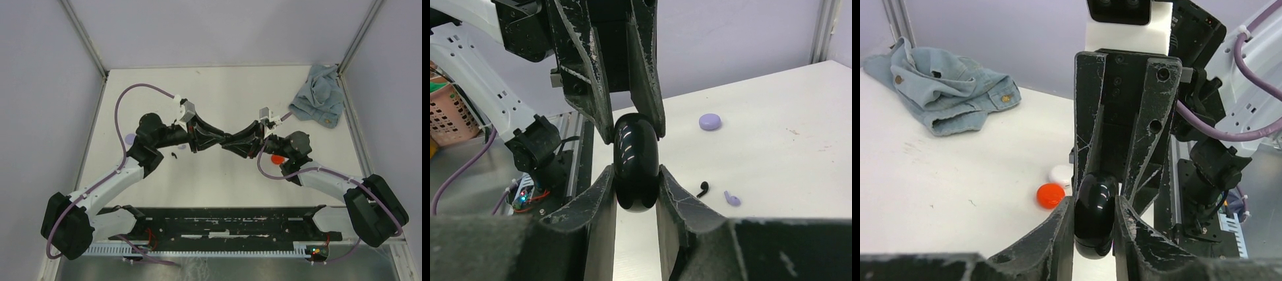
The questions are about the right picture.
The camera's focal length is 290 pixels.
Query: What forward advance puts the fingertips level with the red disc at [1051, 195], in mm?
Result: 187 mm
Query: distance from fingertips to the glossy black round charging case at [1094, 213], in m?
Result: 0.012 m
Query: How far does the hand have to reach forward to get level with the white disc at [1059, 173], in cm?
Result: 24.0 cm
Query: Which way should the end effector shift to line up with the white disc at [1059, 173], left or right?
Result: left
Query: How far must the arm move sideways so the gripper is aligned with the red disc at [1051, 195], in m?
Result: 0.076 m left
